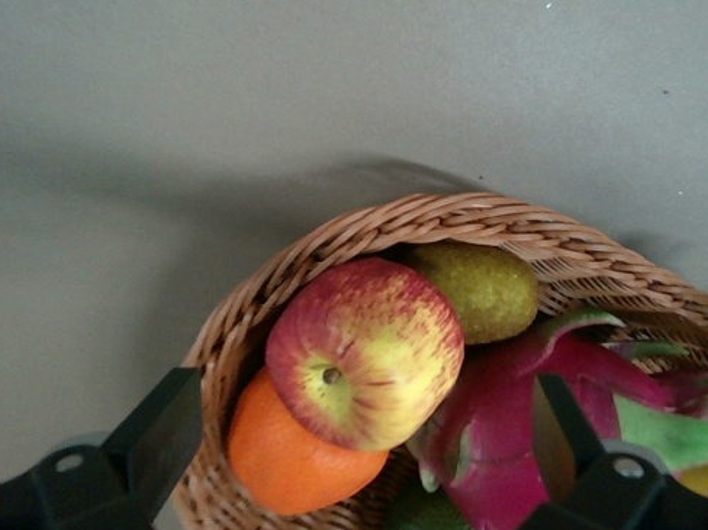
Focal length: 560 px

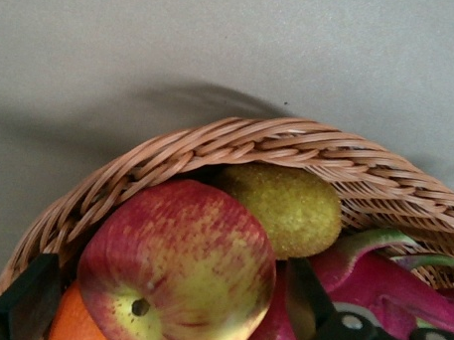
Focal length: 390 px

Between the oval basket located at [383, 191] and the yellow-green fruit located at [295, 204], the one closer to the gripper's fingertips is the yellow-green fruit.
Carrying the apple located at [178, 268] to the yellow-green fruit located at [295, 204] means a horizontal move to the right in the frame.
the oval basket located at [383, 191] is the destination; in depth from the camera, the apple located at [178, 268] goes farther
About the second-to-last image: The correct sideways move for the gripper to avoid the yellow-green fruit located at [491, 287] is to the left.
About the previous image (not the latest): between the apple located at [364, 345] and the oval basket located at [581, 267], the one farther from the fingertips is the oval basket.
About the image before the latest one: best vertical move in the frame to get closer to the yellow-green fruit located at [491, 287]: up
